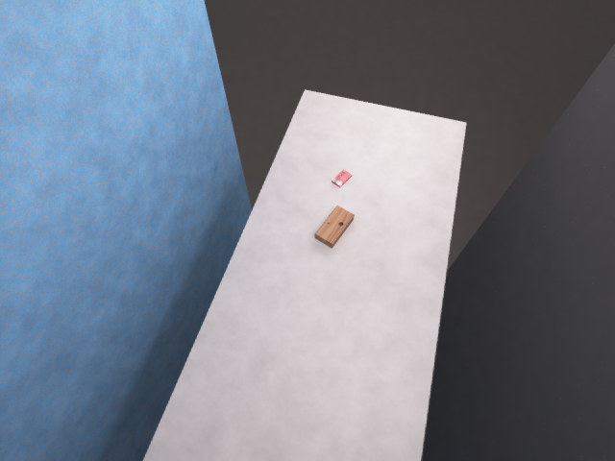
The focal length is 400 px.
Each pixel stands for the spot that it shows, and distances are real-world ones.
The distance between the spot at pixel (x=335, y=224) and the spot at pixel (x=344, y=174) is 17.0 centimeters.
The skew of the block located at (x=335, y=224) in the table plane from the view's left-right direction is 55°.
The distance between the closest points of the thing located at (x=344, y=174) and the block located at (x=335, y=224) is 7.1 centimeters.
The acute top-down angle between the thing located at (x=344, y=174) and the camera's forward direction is 42°.
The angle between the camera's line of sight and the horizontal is 60°.
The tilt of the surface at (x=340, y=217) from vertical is 89°.
